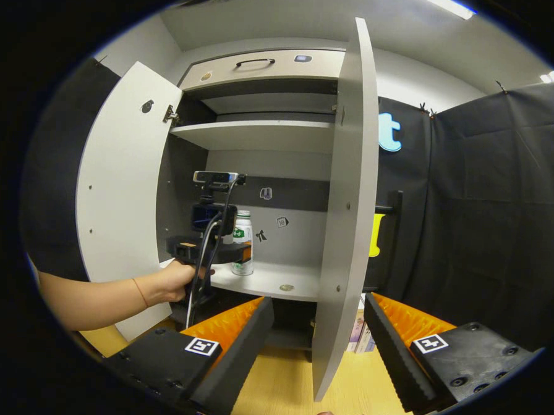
(1) Who's closer to the camera, pixel (234, 268) or pixel (235, 170)?
(1) pixel (235, 170)
(2) pixel (234, 268)
Solution: 2
(2) Depth-wise, which is further back, pixel (359, 82) or pixel (255, 154)?
(1) pixel (255, 154)
(2) pixel (359, 82)
Solution: 1
(3) Let me know whether pixel (221, 265) is farther from the camera than 360 millimetres.
(1) No
(2) Yes
Solution: 2
(4) How far back from pixel (345, 353) is pixel (433, 77) along the optical axis?
(1) 382 millimetres
(2) 671 millimetres
Solution: 2
